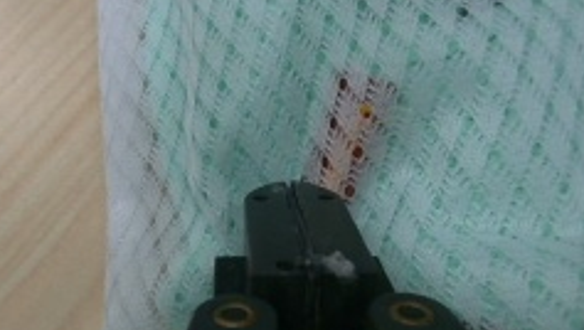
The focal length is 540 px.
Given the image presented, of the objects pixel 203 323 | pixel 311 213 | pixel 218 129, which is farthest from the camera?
pixel 218 129

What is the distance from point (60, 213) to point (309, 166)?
0.073 m

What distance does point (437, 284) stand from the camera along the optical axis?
13.2cm

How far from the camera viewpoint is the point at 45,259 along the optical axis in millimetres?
145

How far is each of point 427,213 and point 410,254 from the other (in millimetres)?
14

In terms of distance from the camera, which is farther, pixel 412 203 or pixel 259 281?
pixel 412 203

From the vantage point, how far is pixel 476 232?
0.467 ft

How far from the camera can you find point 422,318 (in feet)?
0.237

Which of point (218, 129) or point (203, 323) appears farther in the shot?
point (218, 129)

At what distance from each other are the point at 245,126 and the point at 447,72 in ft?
0.201

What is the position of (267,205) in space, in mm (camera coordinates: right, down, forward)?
(-5, 8, 111)

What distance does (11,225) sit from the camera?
14.8 centimetres

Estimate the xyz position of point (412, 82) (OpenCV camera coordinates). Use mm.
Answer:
(35, -24, 160)

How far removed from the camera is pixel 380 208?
14.8 cm

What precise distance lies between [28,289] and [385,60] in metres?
0.122

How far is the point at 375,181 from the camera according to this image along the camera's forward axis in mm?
151

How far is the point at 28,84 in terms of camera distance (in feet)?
0.529

